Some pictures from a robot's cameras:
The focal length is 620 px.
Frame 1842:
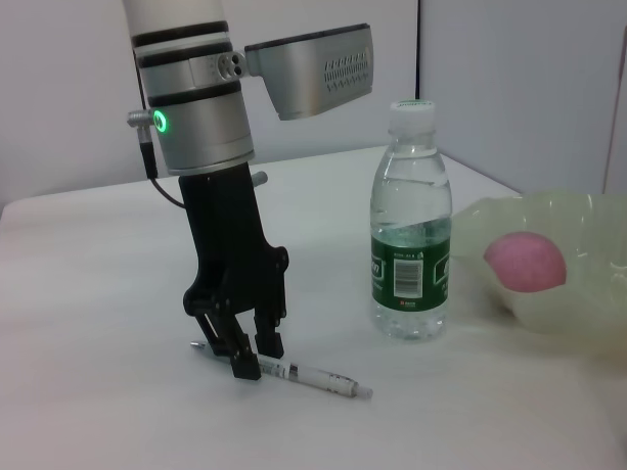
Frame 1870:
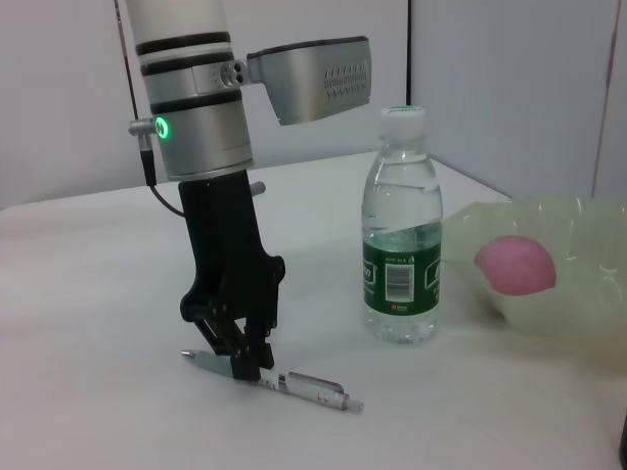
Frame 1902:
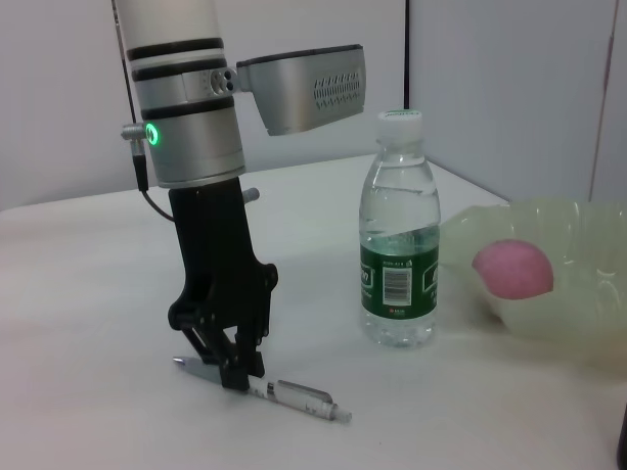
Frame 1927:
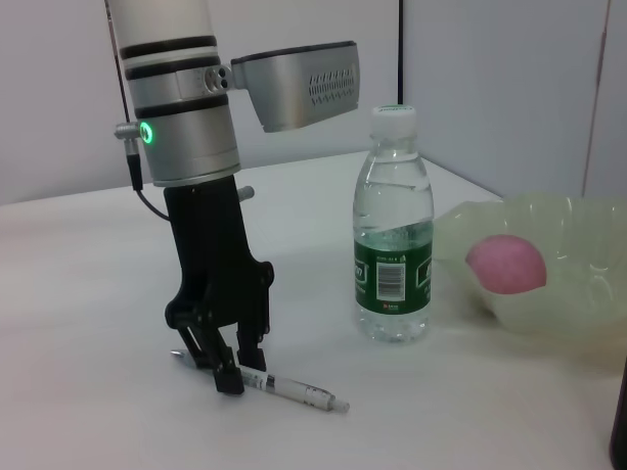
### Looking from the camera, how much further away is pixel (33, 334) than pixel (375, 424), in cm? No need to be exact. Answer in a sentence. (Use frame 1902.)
Behind pixel (375, 424), at a greater camera distance, sits pixel (33, 334), by 13 cm.

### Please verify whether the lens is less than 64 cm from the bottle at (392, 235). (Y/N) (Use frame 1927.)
Y

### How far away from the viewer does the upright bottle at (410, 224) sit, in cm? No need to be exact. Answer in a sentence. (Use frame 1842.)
The upright bottle at (410, 224) sits 44 cm from the camera.

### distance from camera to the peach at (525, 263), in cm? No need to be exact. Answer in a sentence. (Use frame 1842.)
The estimated depth of the peach at (525, 263) from the camera is 48 cm.

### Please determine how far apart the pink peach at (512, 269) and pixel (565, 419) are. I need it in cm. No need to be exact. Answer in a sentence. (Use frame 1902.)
Between the pink peach at (512, 269) and pixel (565, 419), the distance is 13 cm.

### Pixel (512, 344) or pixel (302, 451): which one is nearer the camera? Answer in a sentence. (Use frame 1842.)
Comparing how far pixel (512, 344) and pixel (302, 451) are from the camera, the nearer is pixel (302, 451).

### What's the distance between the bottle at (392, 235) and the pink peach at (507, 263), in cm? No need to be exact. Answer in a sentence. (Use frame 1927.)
Taking depth into account, the bottle at (392, 235) and the pink peach at (507, 263) are 11 cm apart.

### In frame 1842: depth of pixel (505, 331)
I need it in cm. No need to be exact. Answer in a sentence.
The range from the camera to pixel (505, 331) is 49 cm.

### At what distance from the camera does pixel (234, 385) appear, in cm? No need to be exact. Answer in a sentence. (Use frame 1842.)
Pixel (234, 385) sits 44 cm from the camera.

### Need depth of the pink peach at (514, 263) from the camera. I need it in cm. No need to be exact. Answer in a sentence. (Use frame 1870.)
The pink peach at (514, 263) has a depth from the camera of 49 cm.

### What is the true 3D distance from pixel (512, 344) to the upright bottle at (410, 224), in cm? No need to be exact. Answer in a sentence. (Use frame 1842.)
distance from pixel (512, 344) to the upright bottle at (410, 224) is roughly 13 cm

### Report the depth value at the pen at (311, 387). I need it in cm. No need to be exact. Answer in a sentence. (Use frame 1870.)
The pen at (311, 387) is at a depth of 44 cm.

